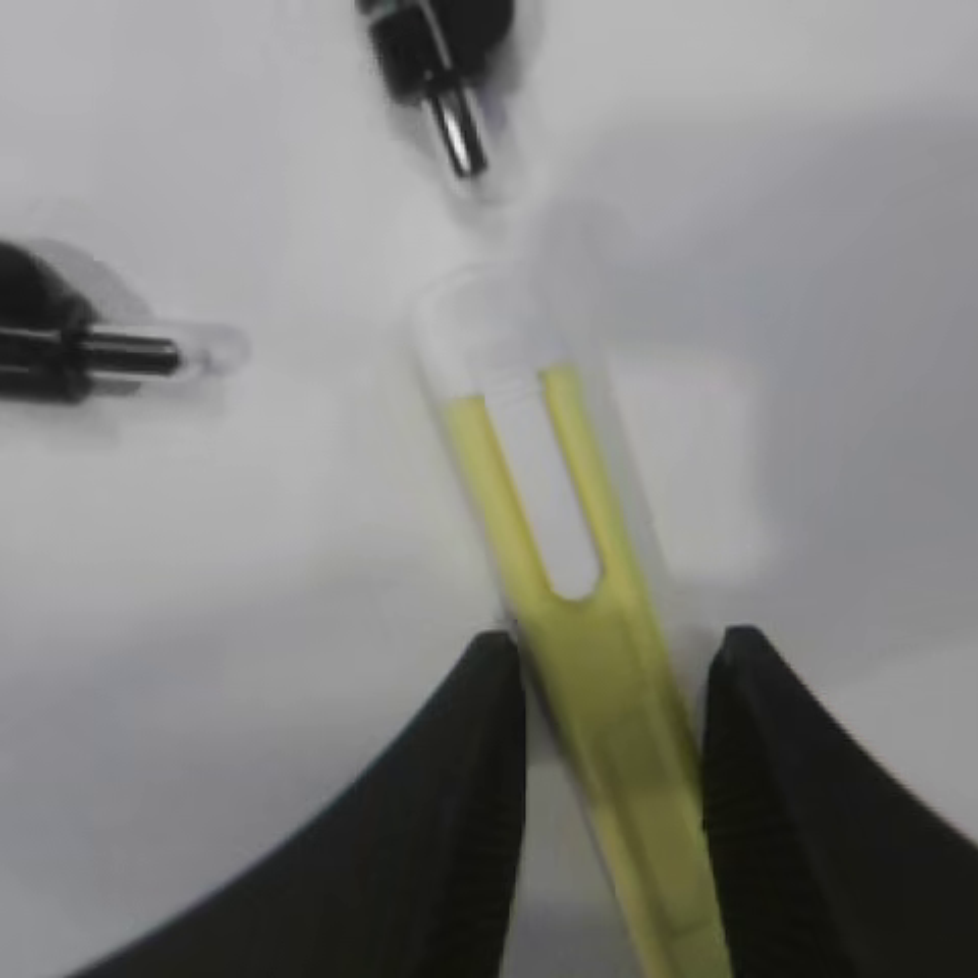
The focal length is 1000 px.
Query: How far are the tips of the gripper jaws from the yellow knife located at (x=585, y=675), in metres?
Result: Around 0.004 m.
